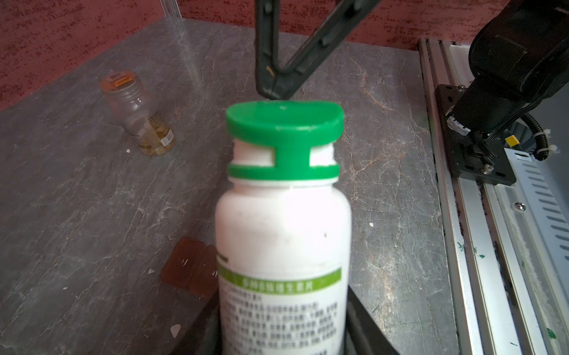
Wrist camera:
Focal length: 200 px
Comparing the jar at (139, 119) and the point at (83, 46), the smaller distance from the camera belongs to the jar at (139, 119).
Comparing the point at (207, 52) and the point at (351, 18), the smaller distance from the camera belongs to the point at (351, 18).
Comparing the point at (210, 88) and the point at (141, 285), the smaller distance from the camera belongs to the point at (141, 285).
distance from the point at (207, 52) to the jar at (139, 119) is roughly thirty centimetres
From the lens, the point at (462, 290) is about nineteen centimetres away.
